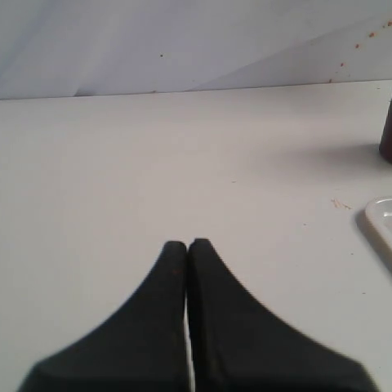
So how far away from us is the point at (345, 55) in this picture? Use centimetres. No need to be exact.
65 centimetres
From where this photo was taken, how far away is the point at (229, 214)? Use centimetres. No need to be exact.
41 centimetres
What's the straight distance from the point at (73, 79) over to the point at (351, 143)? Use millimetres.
437 millimetres
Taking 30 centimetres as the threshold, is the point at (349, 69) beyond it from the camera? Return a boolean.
True
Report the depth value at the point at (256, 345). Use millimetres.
68 millimetres
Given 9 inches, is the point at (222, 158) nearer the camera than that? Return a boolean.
False
